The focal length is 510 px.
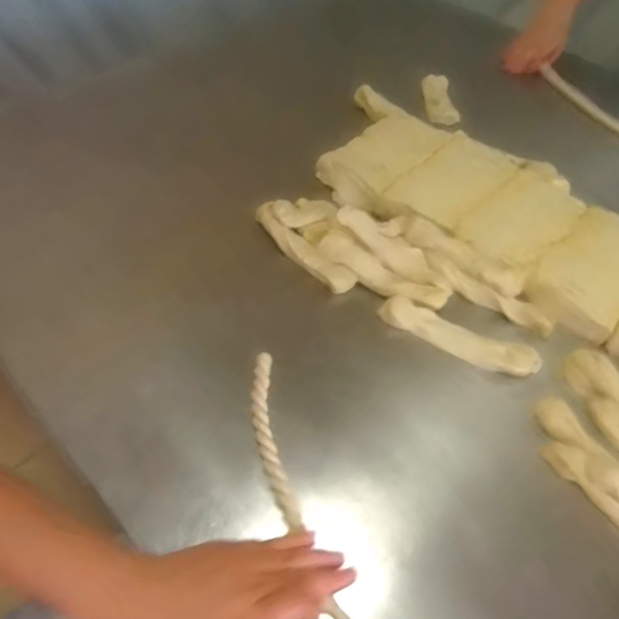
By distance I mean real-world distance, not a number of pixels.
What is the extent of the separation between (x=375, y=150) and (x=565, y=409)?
1.352 feet

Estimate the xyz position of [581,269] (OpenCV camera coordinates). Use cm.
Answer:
(32.0, -4.7, 60.4)

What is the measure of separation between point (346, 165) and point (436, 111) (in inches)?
9.44

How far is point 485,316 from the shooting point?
599mm

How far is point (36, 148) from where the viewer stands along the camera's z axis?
0.784m

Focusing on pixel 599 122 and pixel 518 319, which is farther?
pixel 599 122

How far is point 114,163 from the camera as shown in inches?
34.57

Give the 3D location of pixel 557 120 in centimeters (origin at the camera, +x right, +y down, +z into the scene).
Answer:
(46.7, -35.6, 96.8)

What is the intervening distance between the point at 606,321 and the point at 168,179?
0.752 metres

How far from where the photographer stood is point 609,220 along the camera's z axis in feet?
2.189

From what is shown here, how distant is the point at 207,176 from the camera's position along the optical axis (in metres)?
1.000

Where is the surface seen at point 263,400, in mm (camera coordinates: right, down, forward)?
(-44, 87, 491)

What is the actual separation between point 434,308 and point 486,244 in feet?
0.374

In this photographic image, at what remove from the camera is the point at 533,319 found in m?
0.584

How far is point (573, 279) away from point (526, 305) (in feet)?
0.222

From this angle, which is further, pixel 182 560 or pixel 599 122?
pixel 599 122

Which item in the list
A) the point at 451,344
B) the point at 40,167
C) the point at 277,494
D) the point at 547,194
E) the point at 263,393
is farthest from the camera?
the point at 40,167

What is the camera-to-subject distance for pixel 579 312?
22.84 inches

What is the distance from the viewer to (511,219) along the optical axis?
2.090 feet

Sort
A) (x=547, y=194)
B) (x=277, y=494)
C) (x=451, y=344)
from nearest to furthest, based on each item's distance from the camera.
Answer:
(x=277, y=494) < (x=451, y=344) < (x=547, y=194)

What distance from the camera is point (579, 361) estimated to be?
0.548 metres

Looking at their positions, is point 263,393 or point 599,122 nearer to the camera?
point 263,393

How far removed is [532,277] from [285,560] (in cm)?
41.5
